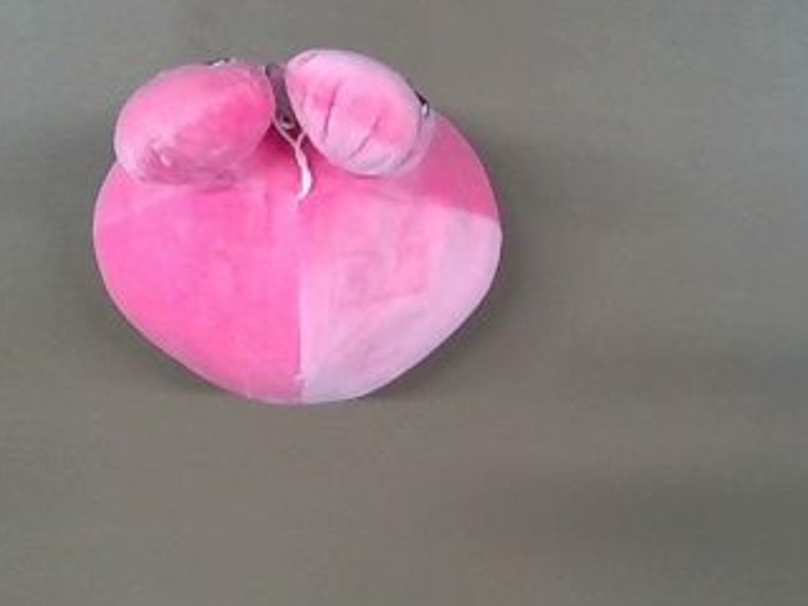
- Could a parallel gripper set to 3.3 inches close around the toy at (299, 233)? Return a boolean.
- false
